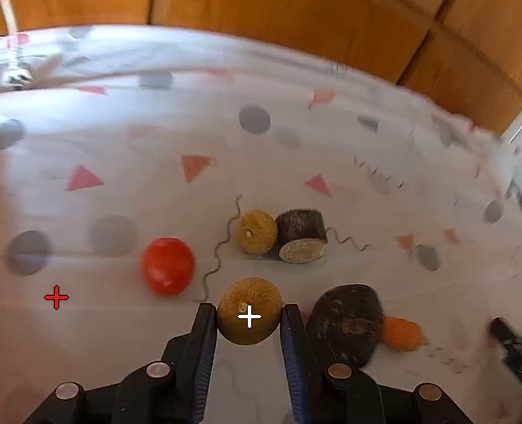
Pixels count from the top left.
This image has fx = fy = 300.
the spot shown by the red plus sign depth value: 127 millimeters
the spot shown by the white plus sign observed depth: 108 millimeters
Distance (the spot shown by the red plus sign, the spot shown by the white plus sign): 105 millimeters
